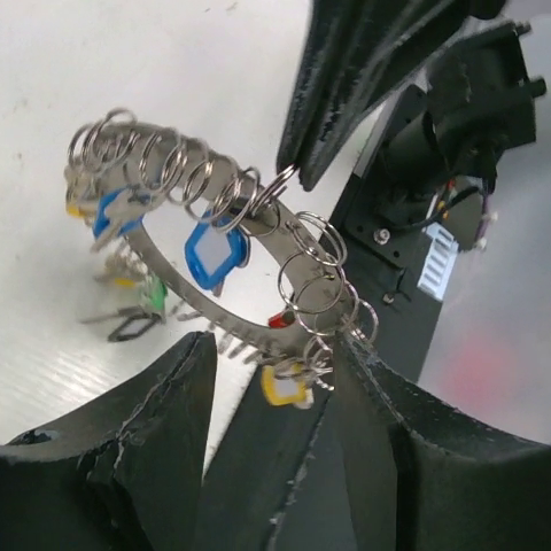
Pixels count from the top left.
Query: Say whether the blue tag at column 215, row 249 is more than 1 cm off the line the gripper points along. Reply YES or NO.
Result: YES
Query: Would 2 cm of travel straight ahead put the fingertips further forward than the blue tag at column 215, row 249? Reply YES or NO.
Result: NO
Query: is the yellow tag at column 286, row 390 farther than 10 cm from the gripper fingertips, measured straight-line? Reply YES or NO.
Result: NO
